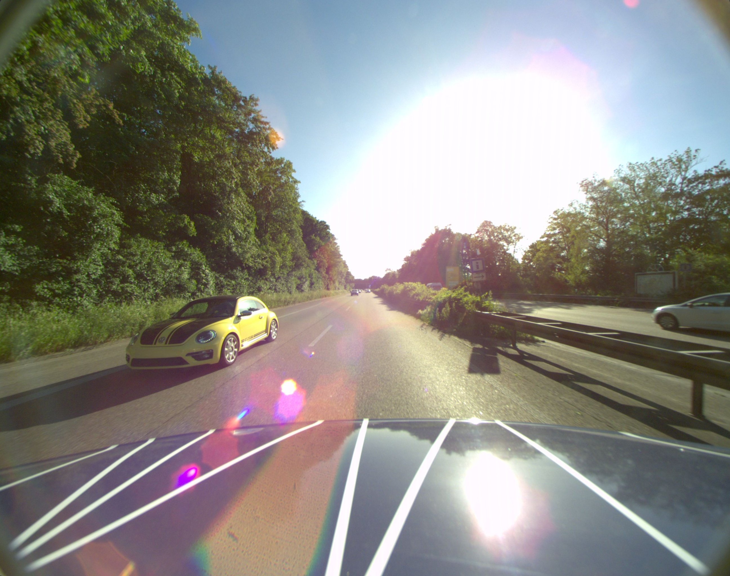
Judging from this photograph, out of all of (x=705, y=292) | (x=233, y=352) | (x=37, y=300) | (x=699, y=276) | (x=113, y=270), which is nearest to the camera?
(x=233, y=352)

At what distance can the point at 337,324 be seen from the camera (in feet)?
39.4

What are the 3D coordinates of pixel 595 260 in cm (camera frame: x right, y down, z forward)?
(2132, -288, 2389)

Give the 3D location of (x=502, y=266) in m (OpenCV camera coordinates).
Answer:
(25.00, -4.55, 47.31)

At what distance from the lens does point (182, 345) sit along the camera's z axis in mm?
4786

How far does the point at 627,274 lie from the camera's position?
21.8 meters

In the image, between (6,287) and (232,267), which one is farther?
(232,267)

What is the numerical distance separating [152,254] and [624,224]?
114 ft

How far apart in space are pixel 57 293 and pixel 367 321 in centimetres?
1210

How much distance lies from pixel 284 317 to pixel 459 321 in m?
10.9

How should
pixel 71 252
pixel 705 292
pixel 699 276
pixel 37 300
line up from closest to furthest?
pixel 37 300
pixel 71 252
pixel 705 292
pixel 699 276

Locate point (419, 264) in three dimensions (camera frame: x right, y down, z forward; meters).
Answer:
(16.45, -8.30, 79.55)

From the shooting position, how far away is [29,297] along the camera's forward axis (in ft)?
29.3

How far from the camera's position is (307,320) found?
14.3 metres

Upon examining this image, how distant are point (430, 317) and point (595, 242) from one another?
23.2 metres

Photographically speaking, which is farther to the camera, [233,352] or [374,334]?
[374,334]

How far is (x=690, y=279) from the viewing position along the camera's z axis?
18.6m

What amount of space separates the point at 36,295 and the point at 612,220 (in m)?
38.1

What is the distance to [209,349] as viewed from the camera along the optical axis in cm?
491

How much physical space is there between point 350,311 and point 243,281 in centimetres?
1059

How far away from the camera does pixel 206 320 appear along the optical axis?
693cm

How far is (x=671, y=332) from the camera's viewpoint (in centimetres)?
964
